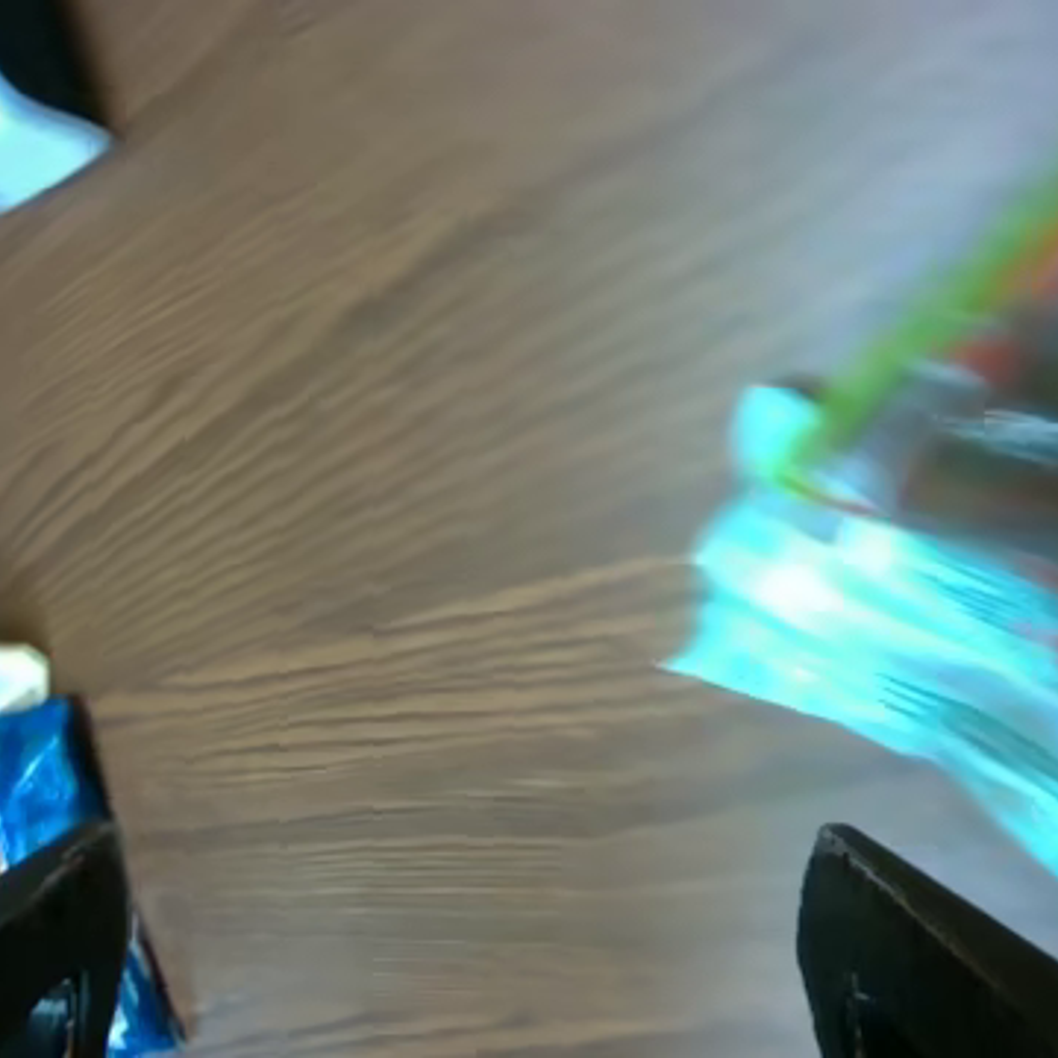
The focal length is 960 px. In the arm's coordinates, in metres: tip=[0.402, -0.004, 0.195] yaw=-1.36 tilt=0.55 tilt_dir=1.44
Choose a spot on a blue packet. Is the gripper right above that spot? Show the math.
Blue packet: at (33, 762)
Where the gripper would land: (829, 491)
Error right in the image ≈ -0.343 m
Error up in the image ≈ -0.168 m
Image right, in the arm's axes = (cos(yaw), sin(yaw)) = (cos(-1.36), sin(-1.36)) = (0.209, -0.978)
Image up, in the arm's axes = (-sin(yaw), cos(yaw)) = (0.978, 0.209)
Move = error right × image right + error up × image up = -0.343 × (0.209, -0.978) + (-0.168) × (0.978, 0.209) = (-0.236, 0.300) m
Target = tip + move = (0.402, -0.004) + (-0.236, 0.300) = (0.166, 0.296) m
Length of the move = √((-0.236)² + 0.300²) = 0.382 m
Lined up (within 0.02 m)? 0.382 ≥ 0.02, so no
